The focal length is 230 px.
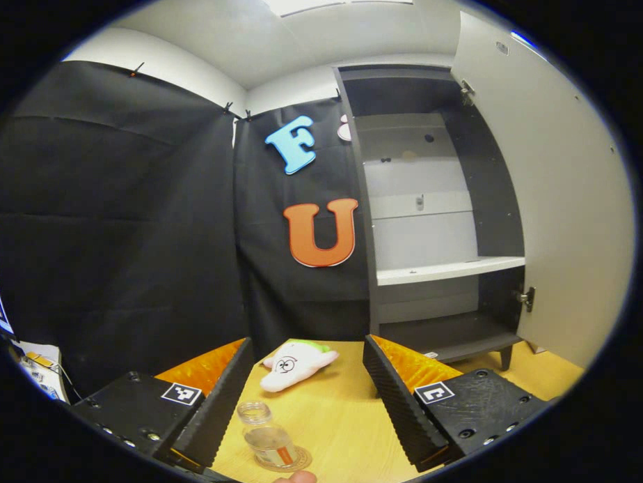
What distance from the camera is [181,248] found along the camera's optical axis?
727 mm

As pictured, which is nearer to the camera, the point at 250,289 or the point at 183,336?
the point at 183,336

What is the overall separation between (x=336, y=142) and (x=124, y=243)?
991mm

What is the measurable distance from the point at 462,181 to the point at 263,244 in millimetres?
807

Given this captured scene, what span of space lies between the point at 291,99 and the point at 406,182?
67.27 inches

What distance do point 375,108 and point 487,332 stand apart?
2.657ft

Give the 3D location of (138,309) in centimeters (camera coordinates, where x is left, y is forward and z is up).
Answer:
(62.9, 54.7, -27.3)

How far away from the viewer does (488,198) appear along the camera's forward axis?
0.473 meters

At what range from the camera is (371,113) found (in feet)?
2.151

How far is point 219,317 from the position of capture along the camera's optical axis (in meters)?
0.803

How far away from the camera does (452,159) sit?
61.4 cm

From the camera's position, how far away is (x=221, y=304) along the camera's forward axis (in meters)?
0.826

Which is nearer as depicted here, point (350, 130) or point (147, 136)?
point (350, 130)

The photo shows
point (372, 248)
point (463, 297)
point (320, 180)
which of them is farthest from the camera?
point (320, 180)

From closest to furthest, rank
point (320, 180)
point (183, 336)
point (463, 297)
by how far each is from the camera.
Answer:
1. point (463, 297)
2. point (183, 336)
3. point (320, 180)

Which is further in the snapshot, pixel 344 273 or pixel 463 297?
pixel 344 273

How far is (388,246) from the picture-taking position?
65.7 cm

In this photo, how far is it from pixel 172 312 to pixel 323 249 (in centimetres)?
63.9

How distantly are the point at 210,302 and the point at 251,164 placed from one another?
29.53 inches

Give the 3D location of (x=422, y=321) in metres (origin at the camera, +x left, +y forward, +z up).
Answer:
(-0.285, 0.547, -0.256)

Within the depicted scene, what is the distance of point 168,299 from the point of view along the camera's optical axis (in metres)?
0.646

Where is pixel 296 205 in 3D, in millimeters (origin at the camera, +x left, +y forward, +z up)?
(105, 909, 170)

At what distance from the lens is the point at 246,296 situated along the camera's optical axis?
36.20 inches
